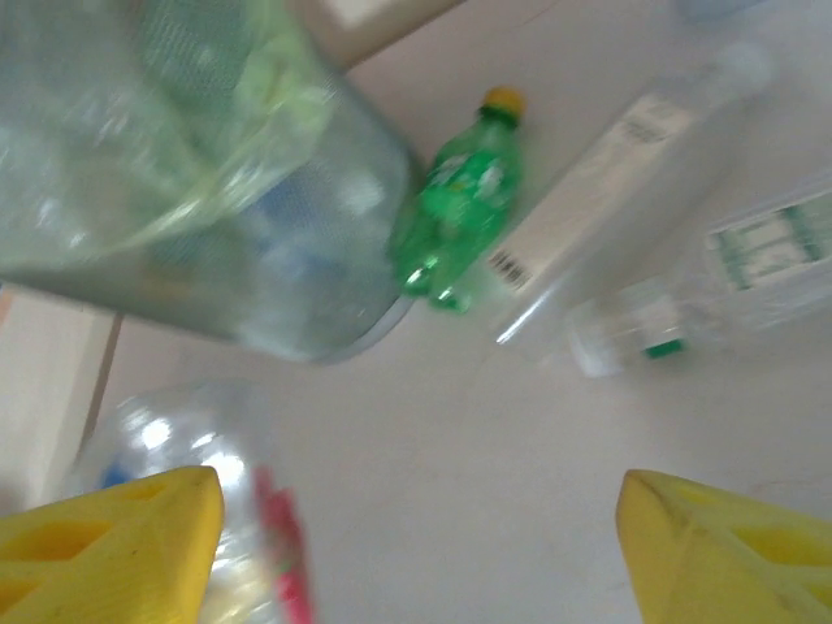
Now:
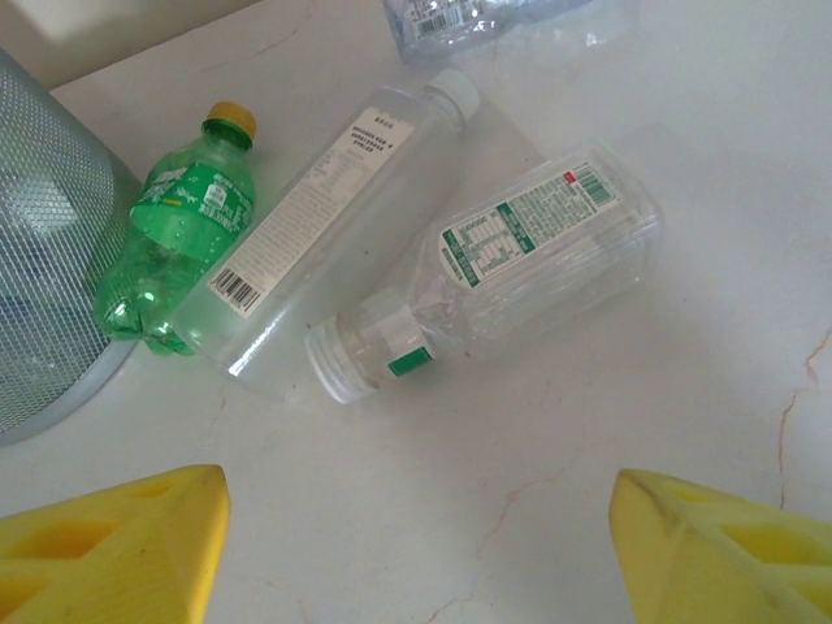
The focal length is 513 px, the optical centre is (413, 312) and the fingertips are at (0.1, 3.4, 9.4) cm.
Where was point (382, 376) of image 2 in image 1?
[634, 358]
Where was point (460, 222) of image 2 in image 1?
[735, 224]
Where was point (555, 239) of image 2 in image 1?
out of view
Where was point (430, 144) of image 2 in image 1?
[709, 133]
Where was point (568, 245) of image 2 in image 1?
out of view
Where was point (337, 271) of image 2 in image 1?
[599, 258]
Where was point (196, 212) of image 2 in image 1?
[474, 195]
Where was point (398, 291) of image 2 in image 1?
[660, 284]
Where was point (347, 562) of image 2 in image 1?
[586, 507]
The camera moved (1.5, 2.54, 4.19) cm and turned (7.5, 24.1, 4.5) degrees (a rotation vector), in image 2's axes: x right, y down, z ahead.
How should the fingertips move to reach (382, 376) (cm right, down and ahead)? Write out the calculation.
Same point in image 1: (634, 358)
Lens distortion: small
Without the rotation = (634, 358) rotated by (-7.5, -24.1, -4.5) degrees = (413, 413)
Shift in y = 413 − 376 = 37 px
Pixels from centre = 413 − 312 = 101 px
Depth = (focal length × move down − pixels from centre × move ahead) / shift = (513 × 2.54 − 101 × 4.19) / 37 = (1303.02 − 423.19) / 37 = 879.83 / 37 = 23.8 cm
Right of the camera = (x − centre x) × depth / focal length = (382 − 413) × 23.8 / 513 = -1.4 cm
Down from the camera = (y − centre y) × depth / focal length = (376 − 312) × 23.8 / 513 = 3.0 cm
Offset = (right, down, depth) − fingertips = (-1.4, 3.0, 23.8) − (0.1, 3.4, 9.4) = (-1.5, -0.4, 14.4) cm
Is that point where the fingertips would close? no
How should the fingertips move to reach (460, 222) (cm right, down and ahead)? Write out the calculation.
Same point in image 1: (735, 224)
Lens distortion: small
Without the rotation = (735, 224) rotated by (-7.5, -24.1, -4.5) degrees = (479, 287)
Shift in y = 287 − 222 = 65 px
Pixels from centre = 287 − 312 = -25 px
Depth = (focal length × move down − pixels from centre × move ahead) / shift = (513 × 2.54 − (-25) × 4.19) / 65 = (1303.02 − (-104.75)) / 65 = 1407.77 / 65 = 21.7 cm
Right of the camera = (x − centre x) × depth / focal length = (460 − 413) × 21.7 / 513 = 2.0 cm
Down from the camera = (y − centre y) × depth / focal length = (222 − 312) × 21.7 / 513 = -3.8 cm
Offset = (right, down, depth) − fingertips = (2.0, -3.8, 21.7) − (0.1, 3.4, 9.4) = (1.9, -7.2, 12.3) cm
Is that point where the fingertips would close? no
